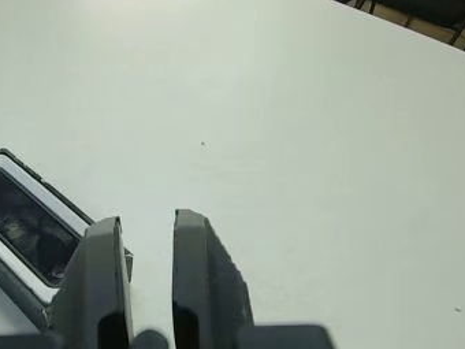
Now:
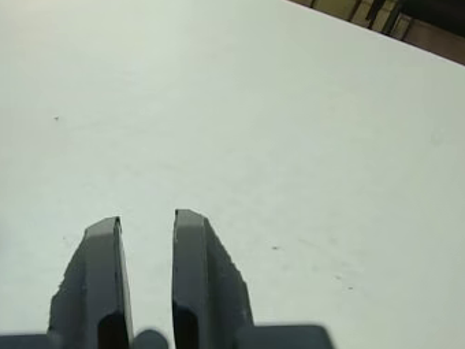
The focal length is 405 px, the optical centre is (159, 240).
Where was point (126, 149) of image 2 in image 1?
[276, 181]
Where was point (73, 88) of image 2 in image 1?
[214, 112]
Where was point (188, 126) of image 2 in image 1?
[336, 161]
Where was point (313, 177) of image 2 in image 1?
out of view
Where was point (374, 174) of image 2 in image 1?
out of view
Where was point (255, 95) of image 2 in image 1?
[402, 132]
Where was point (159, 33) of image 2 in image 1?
[291, 60]
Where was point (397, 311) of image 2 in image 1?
out of view
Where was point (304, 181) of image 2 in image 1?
out of view
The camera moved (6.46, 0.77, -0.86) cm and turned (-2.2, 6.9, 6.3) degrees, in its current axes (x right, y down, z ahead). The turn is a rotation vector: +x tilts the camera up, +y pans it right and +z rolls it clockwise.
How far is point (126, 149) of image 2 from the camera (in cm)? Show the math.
In image 1: (276, 181)
Lens distortion: small
With the camera's turn undone = (276, 181) rotated by (2.2, -6.9, -6.3) degrees = (218, 157)
Shift in x = 218 − 126 = 92 px
Pixels from centre = 218 − 159 = 59 px
Depth = (focal length × move right − pixels from centre × move ahead) / shift = (405 × 6.46 − 59 × (-0.86)) / 92 = (2616.3 − (-50.74)) / 92 = 2667.04 / 92 = 29.0 cm
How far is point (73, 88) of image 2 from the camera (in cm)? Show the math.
In image 1: (214, 112)
Lens distortion: small
With the camera's turn undone = (214, 112) rotated by (2.2, -6.9, -6.3) degrees = (150, 93)
Shift in x = 150 − 73 = 77 px
Pixels from centre = 150 − 159 = -9 px
Depth = (focal length × move right − pixels from centre × move ahead) / shift = (405 × 6.46 − (-9) × (-0.86)) / 77 = (2616.3 − 7.74) / 77 = 2608.56 / 77 = 33.9 cm
